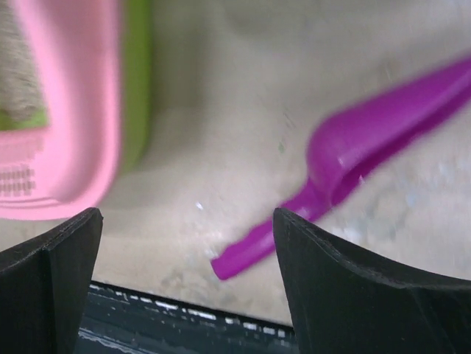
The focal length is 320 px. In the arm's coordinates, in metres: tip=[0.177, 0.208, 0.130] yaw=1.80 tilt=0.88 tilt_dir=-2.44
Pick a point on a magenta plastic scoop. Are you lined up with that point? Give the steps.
Magenta plastic scoop: pixel (366, 132)
Going straight down, the gripper lands at: (260, 182)
Error right in the picture ≈ 0.073 m
Error up in the picture ≈ 0.039 m
Picture right, in the arm's axes = (cos(yaw), sin(yaw)) = (cos(1.80), sin(1.80)) = (-0.227, 0.974)
Picture up, in the arm's axes = (-sin(yaw), cos(yaw)) = (-0.974, -0.227)
Move = error right × picture right + error up × picture up = 0.073 × (-0.227, 0.974) + 0.039 × (-0.974, -0.227) = (-0.055, 0.062) m
Goal = tip + move = (0.177, 0.208) + (-0.055, 0.062) = (0.122, 0.270) m
Distance to move = √((-0.055)² + 0.062²) = 0.083 m
Lined up (within 0.02 m)? 0.083 ≥ 0.02, so no
